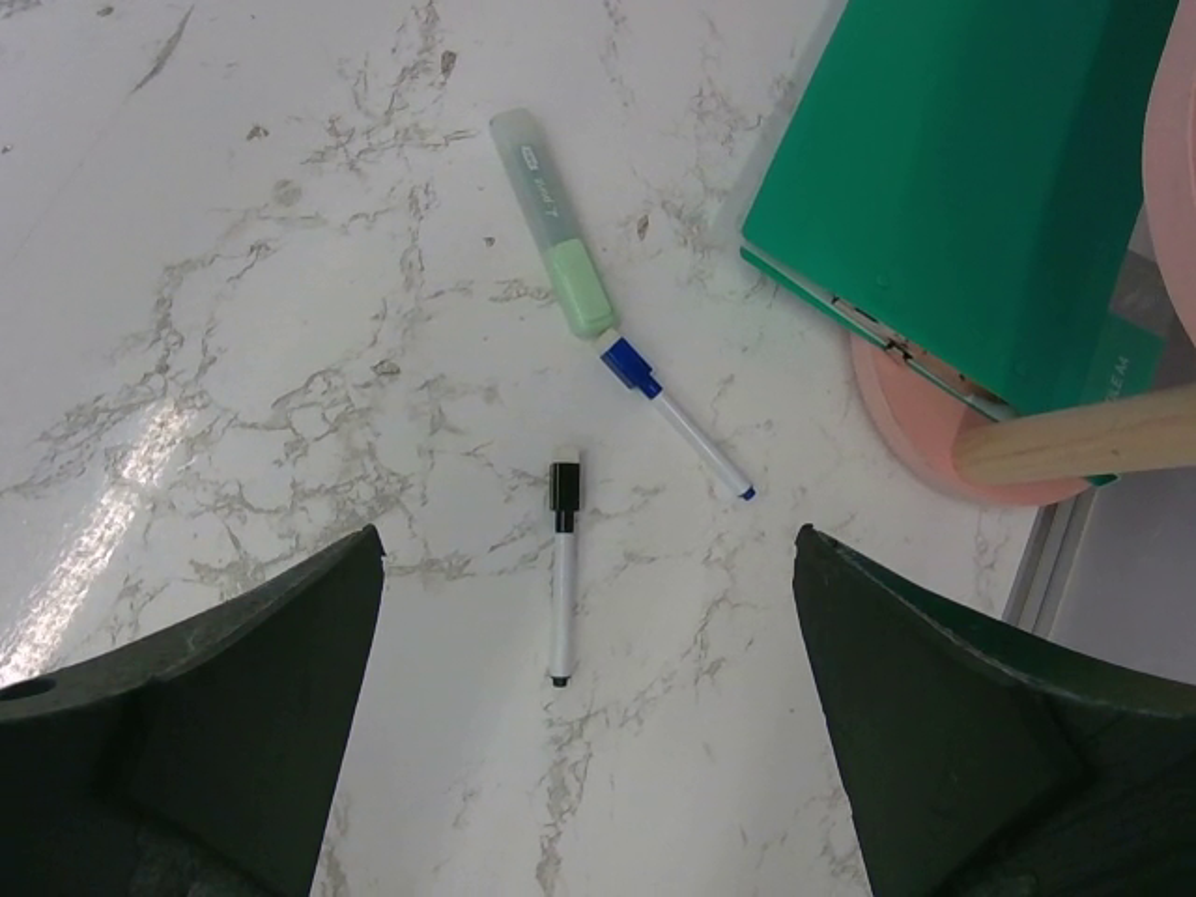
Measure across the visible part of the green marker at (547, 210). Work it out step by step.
True size: about 12.3 cm
Opposite edges: (507, 113), (598, 334)
Apparent size = sqrt((598 - 507)^2 + (334 - 113)^2) = 239 px
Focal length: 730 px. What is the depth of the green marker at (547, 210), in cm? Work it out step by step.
Depth = focal length * true size / apparent size = 730 * 12.3 / 239 = 37.6 cm
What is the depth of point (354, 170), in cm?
35.2
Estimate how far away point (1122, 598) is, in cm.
42.8
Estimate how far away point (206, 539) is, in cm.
31.9
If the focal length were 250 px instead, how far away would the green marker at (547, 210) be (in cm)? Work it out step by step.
Depth = focal length * true size / apparent size = 250 * 12.3 / 239 = 12.9 cm
